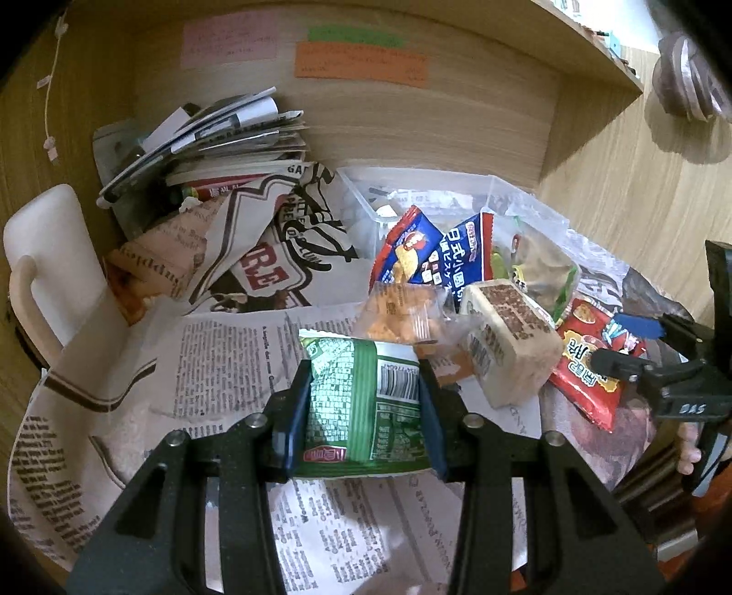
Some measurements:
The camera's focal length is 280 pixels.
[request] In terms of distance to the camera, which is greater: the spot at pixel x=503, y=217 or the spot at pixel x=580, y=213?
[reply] The spot at pixel x=580, y=213.
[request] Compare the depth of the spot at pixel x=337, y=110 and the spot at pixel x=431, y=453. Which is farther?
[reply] The spot at pixel x=337, y=110.
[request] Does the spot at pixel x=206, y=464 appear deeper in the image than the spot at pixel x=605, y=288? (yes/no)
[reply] No.
